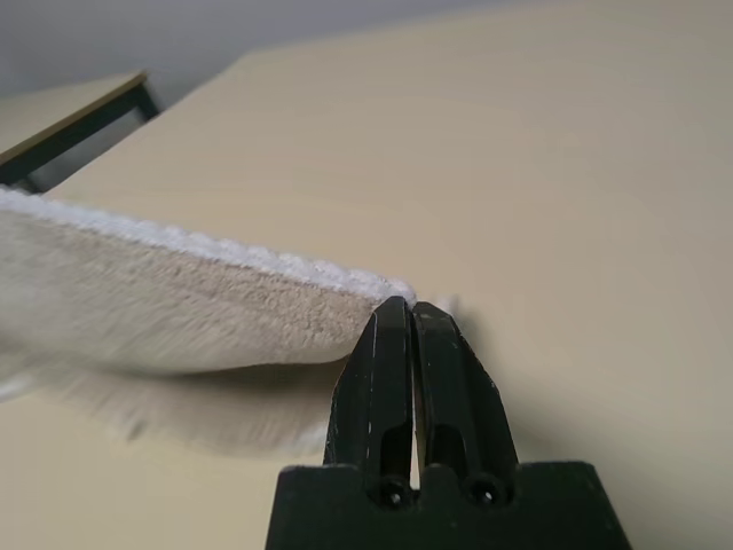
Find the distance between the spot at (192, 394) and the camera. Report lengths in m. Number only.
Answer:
0.237
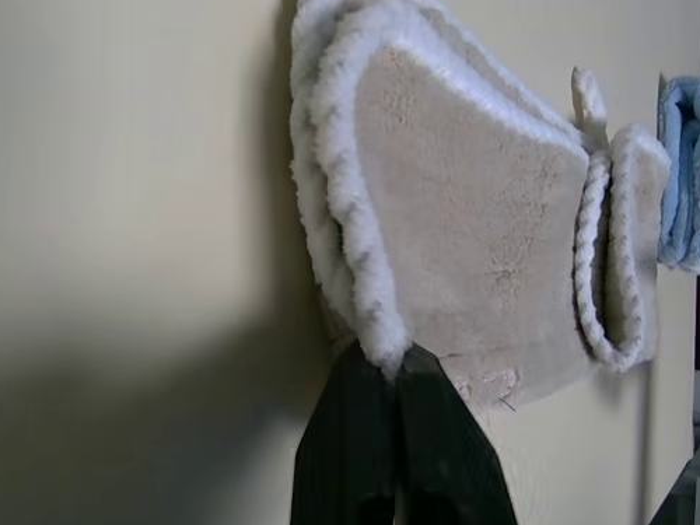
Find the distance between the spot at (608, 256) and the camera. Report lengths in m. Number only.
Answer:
0.274
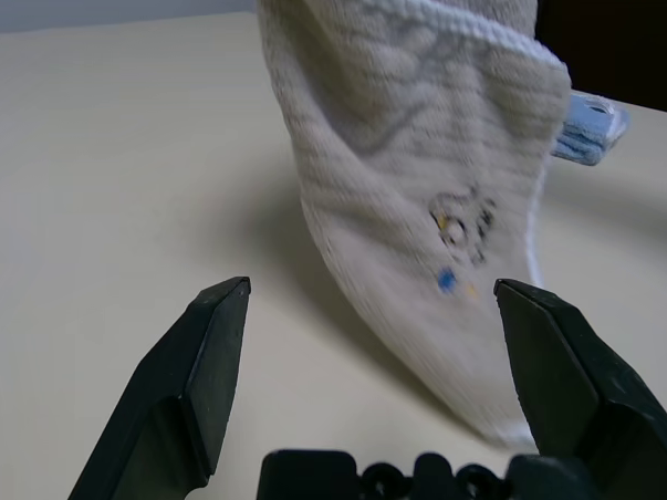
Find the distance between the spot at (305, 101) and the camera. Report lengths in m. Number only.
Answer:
0.190
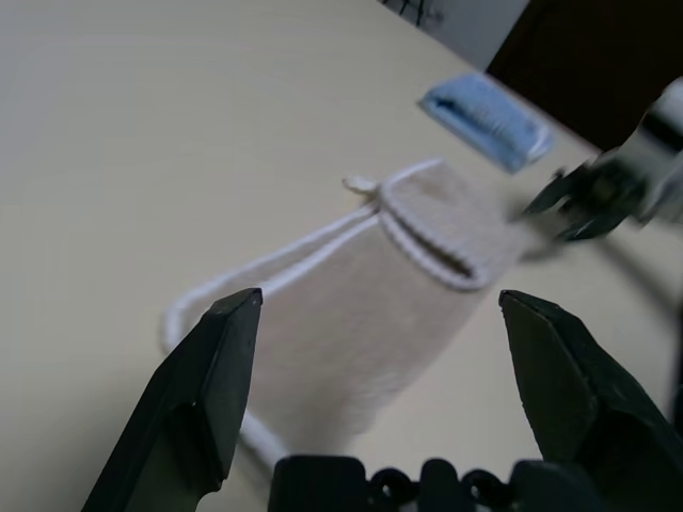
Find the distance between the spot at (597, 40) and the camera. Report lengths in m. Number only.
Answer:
1.569
